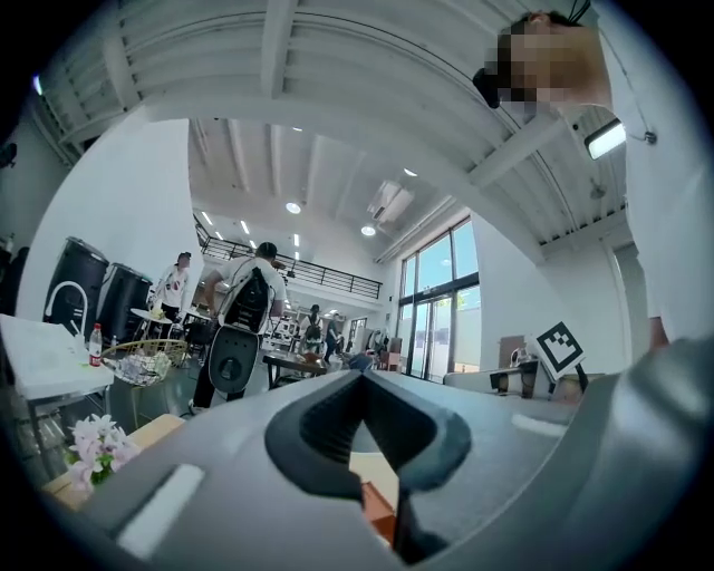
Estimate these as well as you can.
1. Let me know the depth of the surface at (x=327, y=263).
~6.49 m.
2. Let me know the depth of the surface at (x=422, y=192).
~4.67 m.
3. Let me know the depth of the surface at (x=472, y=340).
~3.14 m.
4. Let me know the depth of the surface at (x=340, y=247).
~6.73 m.
